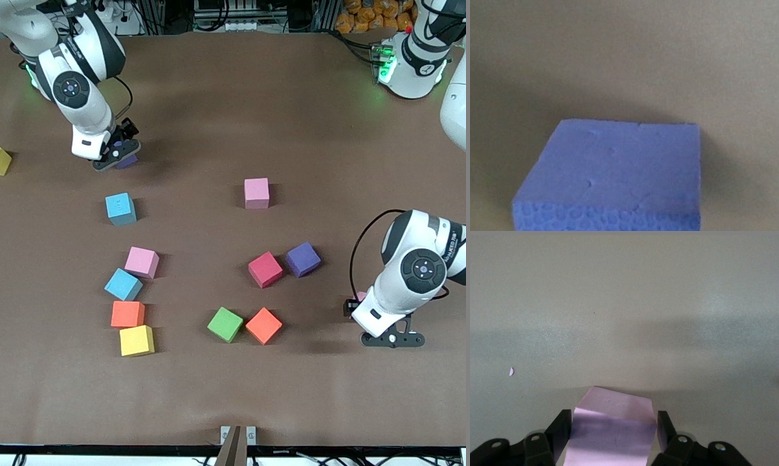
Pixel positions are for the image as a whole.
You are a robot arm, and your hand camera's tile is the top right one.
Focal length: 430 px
Q1. From where this photo was taken, how far away is the purple cube @ (613,229)? Roughly is fine. Don't use digits.
A1. thirteen centimetres

Q2. How much distance separates the camera from the spot at (753,185)? Roughly is fine. Don't use digits.
A2. nineteen centimetres

Q3. Is the gap between the camera and the spot at (551,35) smaller than 10 centimetres? Answer yes or no.
A3. no

Q4. Tell me how much more distant the spot at (559,55) is than the spot at (592,185). Roughly is fine. Don't use digits.
A4. four centimetres

Q5. What's the depth of the spot at (728,18) in this frame? Roughly is fine. Don't use digits.
A5. sixteen centimetres

